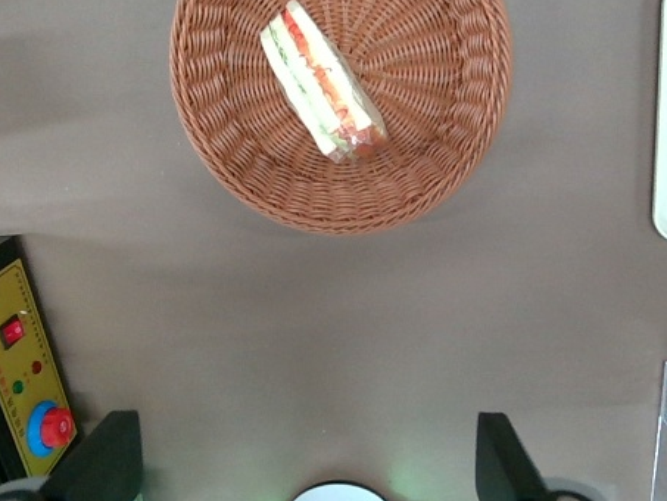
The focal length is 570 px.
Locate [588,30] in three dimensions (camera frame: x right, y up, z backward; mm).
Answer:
(234, 203, -509)

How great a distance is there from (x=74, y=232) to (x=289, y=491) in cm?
41.7

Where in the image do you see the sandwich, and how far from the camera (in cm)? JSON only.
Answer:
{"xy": [323, 97], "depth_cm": 45.0}

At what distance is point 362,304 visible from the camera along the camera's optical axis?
2.080 ft

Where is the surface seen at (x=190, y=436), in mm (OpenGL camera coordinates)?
(-177, -232, -722)

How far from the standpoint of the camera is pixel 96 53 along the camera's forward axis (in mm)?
549

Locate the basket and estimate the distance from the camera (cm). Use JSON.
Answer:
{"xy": [234, 156], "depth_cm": 54.4}

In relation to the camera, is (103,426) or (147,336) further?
(147,336)

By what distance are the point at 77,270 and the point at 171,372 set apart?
0.159 m

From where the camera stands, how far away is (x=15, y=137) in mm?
588

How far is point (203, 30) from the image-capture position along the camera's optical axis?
1.640 feet

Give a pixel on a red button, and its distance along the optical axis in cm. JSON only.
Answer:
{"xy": [13, 332], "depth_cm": 61.0}

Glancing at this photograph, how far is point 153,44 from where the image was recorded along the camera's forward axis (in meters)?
0.543

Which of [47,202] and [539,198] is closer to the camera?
[539,198]

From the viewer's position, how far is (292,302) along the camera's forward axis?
64.0 cm

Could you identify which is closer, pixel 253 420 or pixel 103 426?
pixel 103 426

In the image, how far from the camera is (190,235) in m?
0.616

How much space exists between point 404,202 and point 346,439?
33.1 cm

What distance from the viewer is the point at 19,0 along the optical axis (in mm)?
536

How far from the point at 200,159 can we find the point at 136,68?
10.5cm
